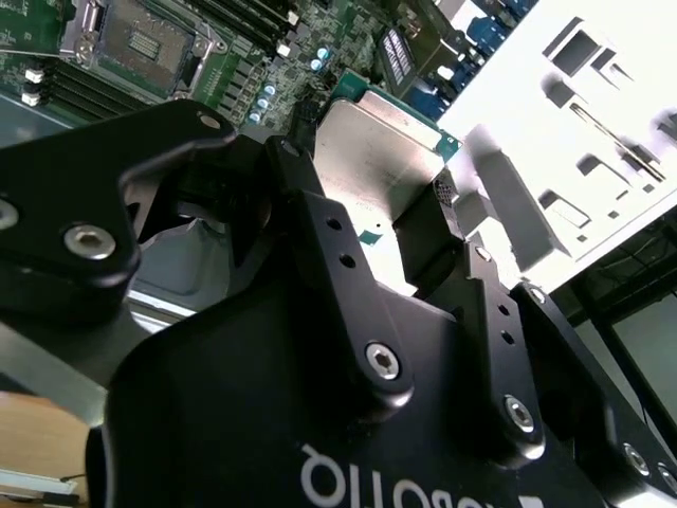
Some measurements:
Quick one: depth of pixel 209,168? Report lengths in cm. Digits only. 10.3
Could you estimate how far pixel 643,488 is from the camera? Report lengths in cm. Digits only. 8.4
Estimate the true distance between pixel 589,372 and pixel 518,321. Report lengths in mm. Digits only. 23
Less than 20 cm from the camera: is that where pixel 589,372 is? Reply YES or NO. YES
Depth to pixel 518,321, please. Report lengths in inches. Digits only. 4.0
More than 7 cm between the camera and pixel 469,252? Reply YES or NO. YES
